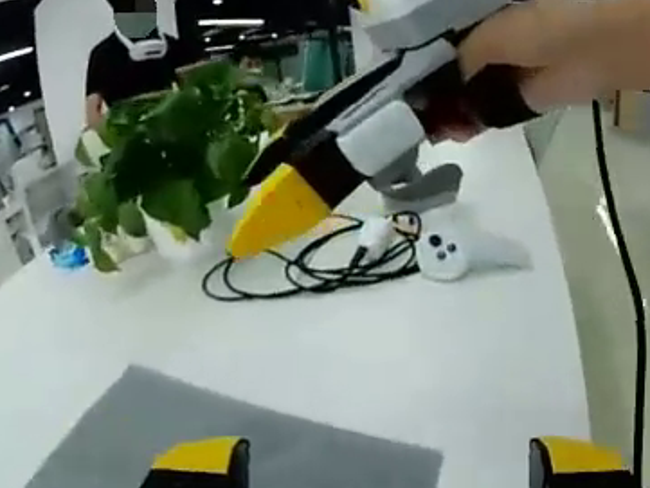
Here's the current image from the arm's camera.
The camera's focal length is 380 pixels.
closest between point column 618, row 164 and point column 557, row 202:
point column 557, row 202
farther from camera (point column 389, row 157 vs point column 391, row 227):
point column 391, row 227
viewer distance to point column 638, row 20:
102 mm
depth at point column 152, row 348:
405 mm
point column 427, row 182 camera range:
555 mm
